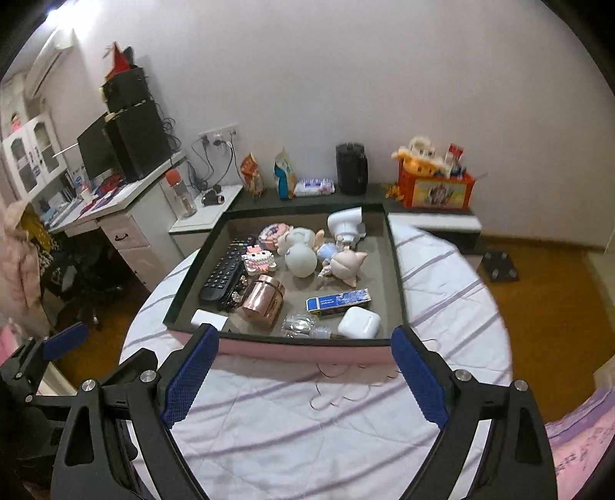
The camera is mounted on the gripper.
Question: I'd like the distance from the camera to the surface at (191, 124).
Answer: roughly 101.3 centimeters

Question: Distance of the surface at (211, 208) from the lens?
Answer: roughly 111.1 centimeters

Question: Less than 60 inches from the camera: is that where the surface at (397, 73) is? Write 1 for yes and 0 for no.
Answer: 1

